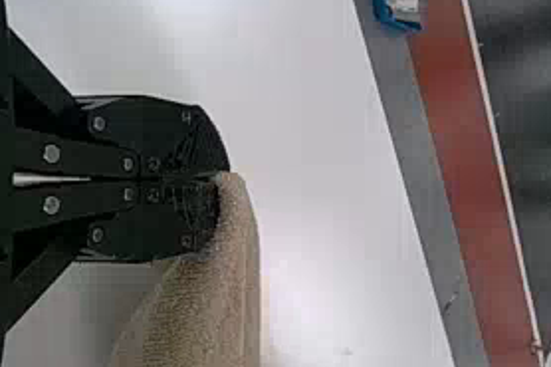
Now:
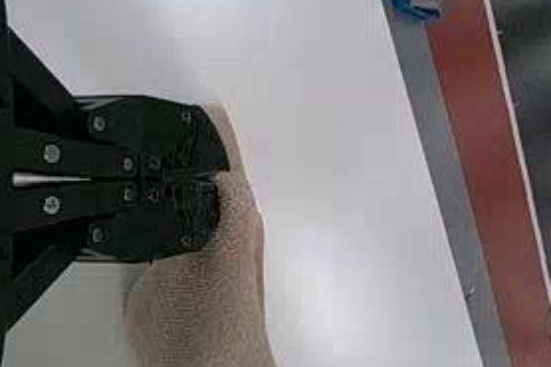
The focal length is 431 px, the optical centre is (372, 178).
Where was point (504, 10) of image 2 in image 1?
[484, 24]
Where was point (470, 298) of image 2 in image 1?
[450, 307]
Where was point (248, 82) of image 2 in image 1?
[229, 99]
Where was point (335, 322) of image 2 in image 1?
[311, 329]
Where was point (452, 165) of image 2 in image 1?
[433, 175]
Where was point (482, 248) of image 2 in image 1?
[462, 257]
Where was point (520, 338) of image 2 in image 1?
[499, 345]
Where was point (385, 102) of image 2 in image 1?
[362, 117]
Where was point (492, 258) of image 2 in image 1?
[472, 267]
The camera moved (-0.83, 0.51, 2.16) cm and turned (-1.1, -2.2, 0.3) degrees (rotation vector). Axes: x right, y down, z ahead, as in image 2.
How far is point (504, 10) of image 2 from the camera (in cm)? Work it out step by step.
Same point in image 1: (484, 24)
Lens distortion: small
Without the rotation = (484, 24) rotated by (1.1, 2.2, -0.3) degrees = (502, 12)
Parallax in x = 502 - 504 = -2 px, too small to triangulate
Depth ~ 305.4 cm
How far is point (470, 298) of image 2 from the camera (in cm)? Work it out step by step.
Same point in image 1: (450, 307)
Lens distortion: small
Without the rotation = (450, 307) rotated by (1.1, 2.2, -0.3) degrees = (467, 299)
Parallax in x = 467 - 470 = -3 px, too small to triangulate
Depth ~ 230.6 cm
